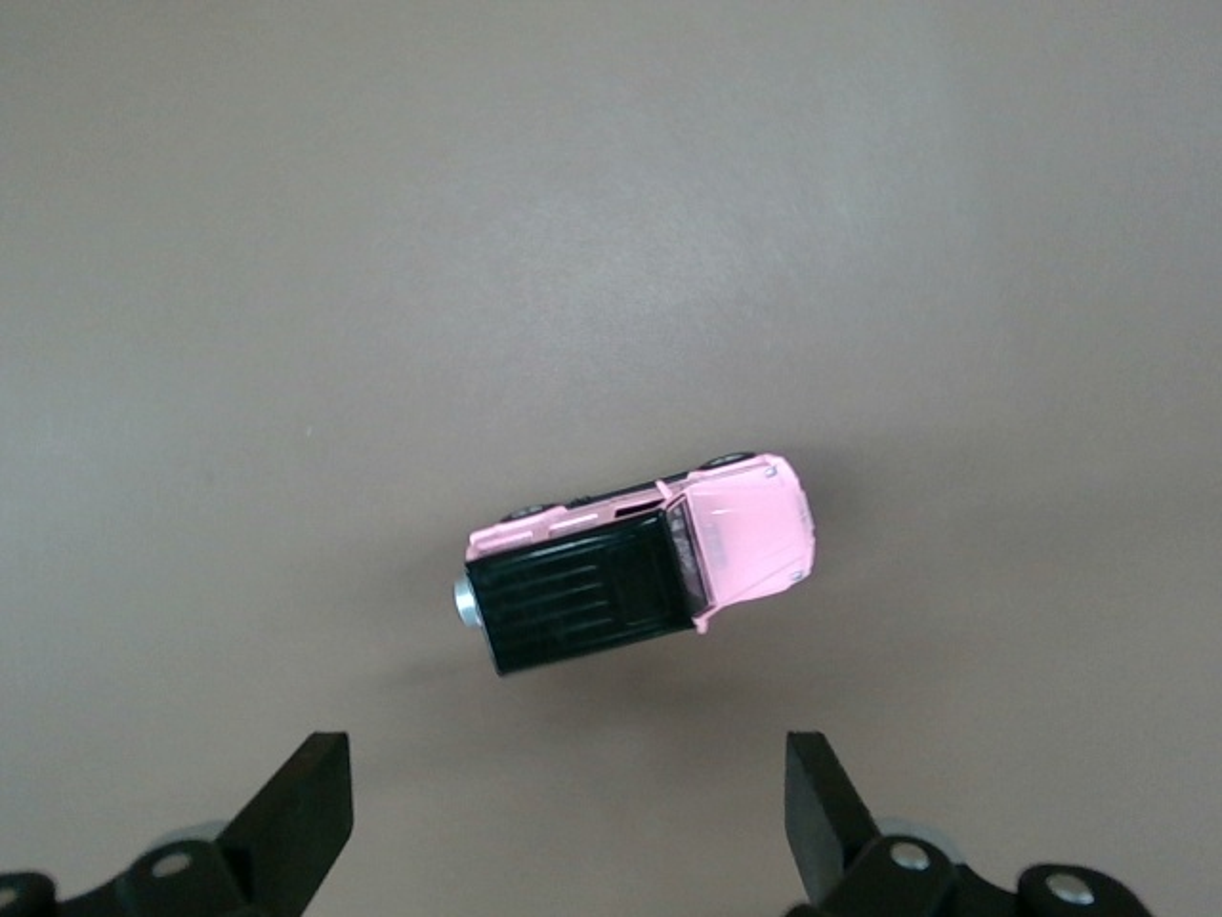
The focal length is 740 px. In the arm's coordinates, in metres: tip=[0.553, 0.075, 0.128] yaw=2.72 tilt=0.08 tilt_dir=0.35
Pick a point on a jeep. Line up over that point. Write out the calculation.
Jeep: at (644, 562)
Spot straight below the gripper: (601, 613)
Offset right in the image ≈ 0.015 m
Offset up in the image ≈ 0.018 m
Image right, in the arm's axes = (cos(yaw), sin(yaw)) = (cos(2.72), sin(2.72)) = (-0.912, 0.409)
Image up, in the arm's axes = (-sin(yaw), cos(yaw)) = (-0.409, -0.912)
Move = offset right * image right + offset up * image up = 0.015 * (-0.912, 0.409) + 0.018 * (-0.409, -0.912) = (-0.021, -0.010) m
Goal = tip + move = (0.553, 0.075) + (-0.021, -0.010) = (0.532, 0.065) m
Distance to move = sqrt((-0.021)^2 + (-0.010)^2) = 0.023 m
Lined up already (within 0.02 m)? 0.023 >= 0.02, so no
